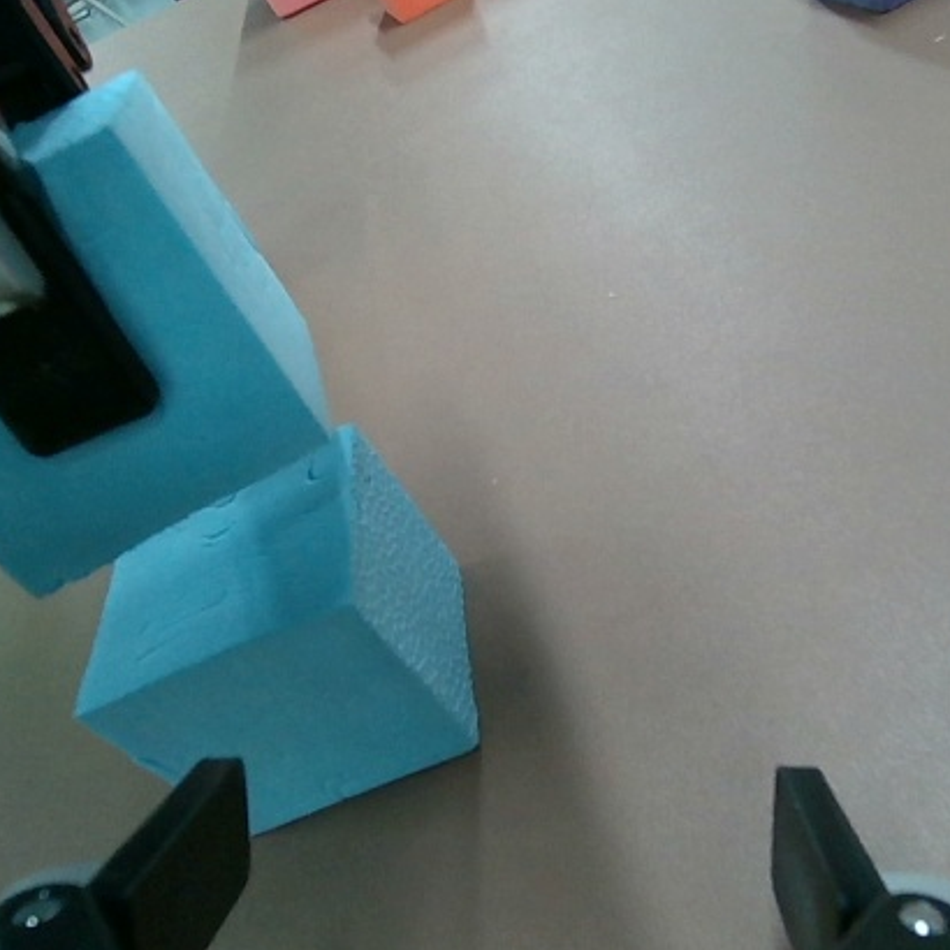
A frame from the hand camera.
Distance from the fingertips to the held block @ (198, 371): 0.091 metres.
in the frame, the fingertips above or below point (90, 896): Above.
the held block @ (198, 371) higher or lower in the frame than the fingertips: Higher.
